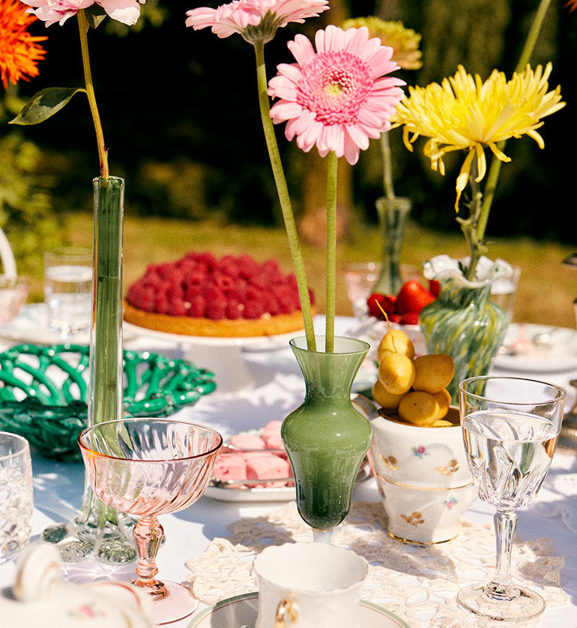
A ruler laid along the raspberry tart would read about 22.0 centimeters.
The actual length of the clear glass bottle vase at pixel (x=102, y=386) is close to 30.3 centimeters.
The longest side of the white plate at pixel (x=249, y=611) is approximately 14.6 centimeters.
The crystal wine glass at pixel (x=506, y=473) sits 102.1 centimeters from the camera.
